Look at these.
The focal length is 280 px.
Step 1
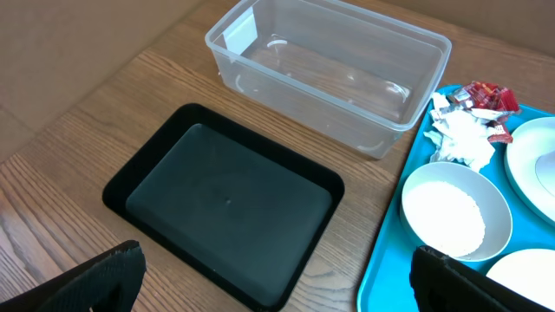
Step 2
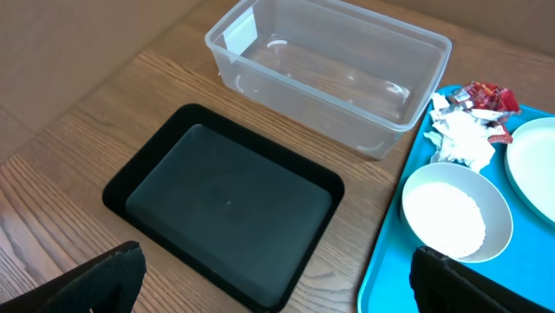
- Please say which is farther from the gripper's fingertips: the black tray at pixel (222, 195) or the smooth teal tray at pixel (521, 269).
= smooth teal tray
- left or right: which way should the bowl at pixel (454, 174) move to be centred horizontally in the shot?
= left
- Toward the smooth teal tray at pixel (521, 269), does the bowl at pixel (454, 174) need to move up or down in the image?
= down
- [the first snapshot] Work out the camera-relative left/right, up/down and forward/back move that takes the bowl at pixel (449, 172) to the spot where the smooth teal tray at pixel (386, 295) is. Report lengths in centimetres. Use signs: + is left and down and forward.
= (9.5, 14.0, -3.5)
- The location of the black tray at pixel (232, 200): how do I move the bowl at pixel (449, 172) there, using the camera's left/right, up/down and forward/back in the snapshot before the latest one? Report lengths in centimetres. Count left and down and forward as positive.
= (28.5, 3.9, 3.0)
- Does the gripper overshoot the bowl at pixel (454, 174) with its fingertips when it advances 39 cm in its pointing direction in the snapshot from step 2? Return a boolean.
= True
